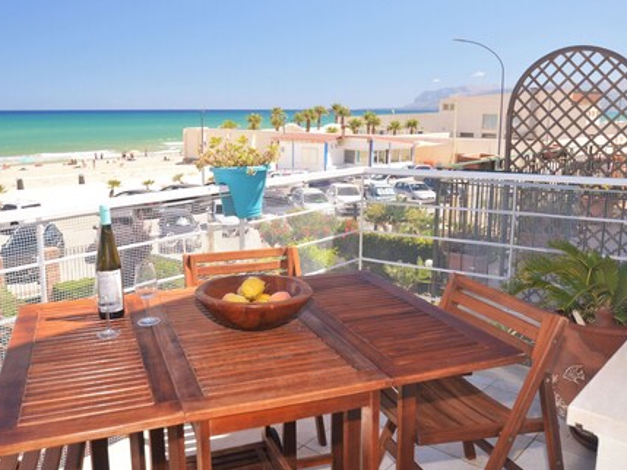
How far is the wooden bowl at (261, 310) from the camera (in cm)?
147.1
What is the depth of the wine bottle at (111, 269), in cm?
163.4
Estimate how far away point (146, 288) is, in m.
1.753
